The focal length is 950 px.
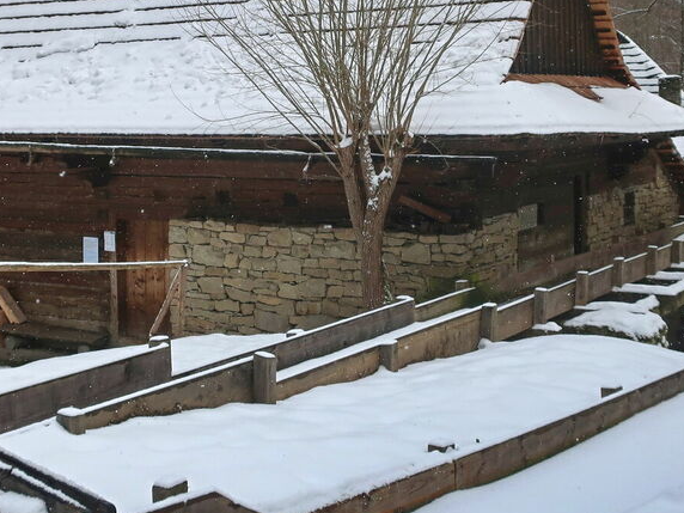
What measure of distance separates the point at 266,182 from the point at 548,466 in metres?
6.85

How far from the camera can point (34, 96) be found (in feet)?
39.6

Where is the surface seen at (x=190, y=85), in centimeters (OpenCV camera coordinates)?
(-181, -205, 1128)

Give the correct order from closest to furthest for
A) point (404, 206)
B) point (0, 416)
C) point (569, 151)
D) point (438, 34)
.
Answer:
1. point (0, 416)
2. point (438, 34)
3. point (404, 206)
4. point (569, 151)

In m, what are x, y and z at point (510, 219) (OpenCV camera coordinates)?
(1.91, -0.43, 10.74)

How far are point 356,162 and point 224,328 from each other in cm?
306

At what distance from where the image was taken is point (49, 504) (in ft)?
7.54

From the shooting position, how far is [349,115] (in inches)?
328

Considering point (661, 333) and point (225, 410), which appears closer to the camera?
point (225, 410)

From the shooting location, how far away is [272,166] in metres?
10.7

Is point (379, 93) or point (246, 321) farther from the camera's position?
point (246, 321)

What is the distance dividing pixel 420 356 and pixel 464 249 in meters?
3.49

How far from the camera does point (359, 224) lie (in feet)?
29.2

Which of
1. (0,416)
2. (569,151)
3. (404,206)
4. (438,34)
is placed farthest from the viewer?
(569,151)

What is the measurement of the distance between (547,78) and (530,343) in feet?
17.0

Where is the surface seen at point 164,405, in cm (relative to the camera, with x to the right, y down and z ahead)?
(-88, 74, 481)

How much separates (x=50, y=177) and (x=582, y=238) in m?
7.19

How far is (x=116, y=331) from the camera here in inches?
471

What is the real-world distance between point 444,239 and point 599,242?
4.53 metres

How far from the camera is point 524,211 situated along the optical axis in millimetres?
11349

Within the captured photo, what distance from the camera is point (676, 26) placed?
31.5 metres

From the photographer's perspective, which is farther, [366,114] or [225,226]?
[225,226]

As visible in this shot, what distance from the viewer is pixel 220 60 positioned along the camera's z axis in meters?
11.6
